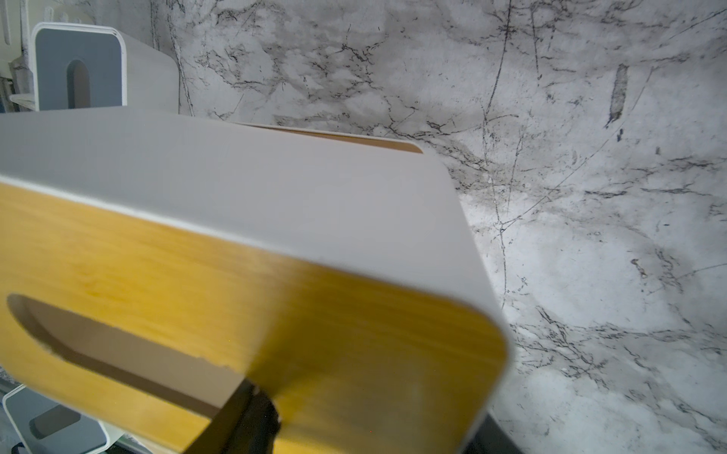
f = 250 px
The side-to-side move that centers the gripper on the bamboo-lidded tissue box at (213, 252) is 1 in to the left.
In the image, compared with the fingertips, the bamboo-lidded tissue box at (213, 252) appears higher.
